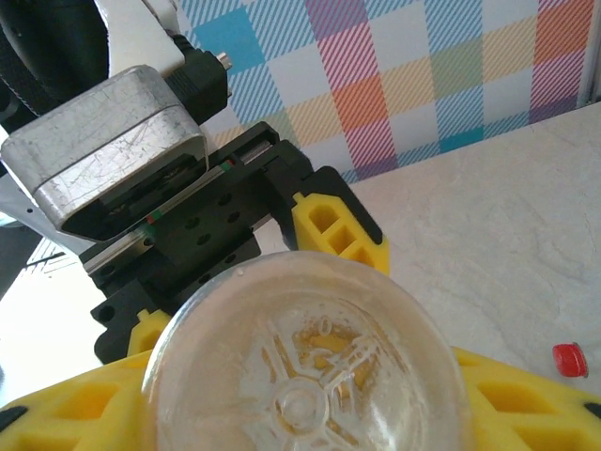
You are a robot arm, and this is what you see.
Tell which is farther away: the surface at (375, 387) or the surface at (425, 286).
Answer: surface at (425, 286)
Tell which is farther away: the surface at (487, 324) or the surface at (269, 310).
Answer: surface at (487, 324)
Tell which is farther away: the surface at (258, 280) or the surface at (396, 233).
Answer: surface at (396, 233)
